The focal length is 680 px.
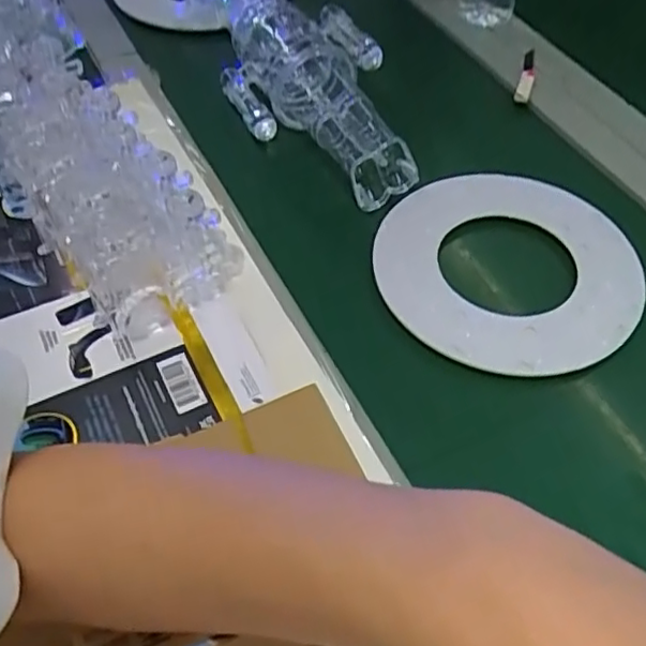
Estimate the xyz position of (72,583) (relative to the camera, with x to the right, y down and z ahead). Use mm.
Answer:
(-101, 105, 272)

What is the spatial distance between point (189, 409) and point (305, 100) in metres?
0.33

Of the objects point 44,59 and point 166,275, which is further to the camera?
point 44,59

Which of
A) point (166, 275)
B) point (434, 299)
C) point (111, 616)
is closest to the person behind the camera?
point (111, 616)

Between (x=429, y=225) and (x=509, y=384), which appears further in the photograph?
(x=429, y=225)

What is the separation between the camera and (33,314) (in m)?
0.47

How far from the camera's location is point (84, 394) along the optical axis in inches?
16.94

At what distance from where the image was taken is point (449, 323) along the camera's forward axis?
1.541ft

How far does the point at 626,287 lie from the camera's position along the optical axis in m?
0.48

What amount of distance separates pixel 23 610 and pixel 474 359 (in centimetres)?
29.8

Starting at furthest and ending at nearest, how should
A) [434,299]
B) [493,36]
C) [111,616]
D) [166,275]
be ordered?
[493,36], [434,299], [166,275], [111,616]

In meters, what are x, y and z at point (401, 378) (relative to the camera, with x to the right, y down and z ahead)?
(0.057, 0.041, 0.494)

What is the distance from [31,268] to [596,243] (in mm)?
414

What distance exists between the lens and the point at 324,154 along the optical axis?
588mm

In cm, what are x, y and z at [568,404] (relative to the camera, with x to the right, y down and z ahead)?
(16.0, 5.3, 43.7)

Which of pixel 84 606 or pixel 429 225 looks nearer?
pixel 84 606

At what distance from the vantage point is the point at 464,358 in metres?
0.45

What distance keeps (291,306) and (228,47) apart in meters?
0.32

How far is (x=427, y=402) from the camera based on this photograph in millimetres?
477

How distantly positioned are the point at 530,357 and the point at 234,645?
0.840 ft

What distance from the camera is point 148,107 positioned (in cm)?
58.4

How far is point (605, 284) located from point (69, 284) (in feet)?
1.24

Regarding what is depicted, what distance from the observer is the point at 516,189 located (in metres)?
0.55
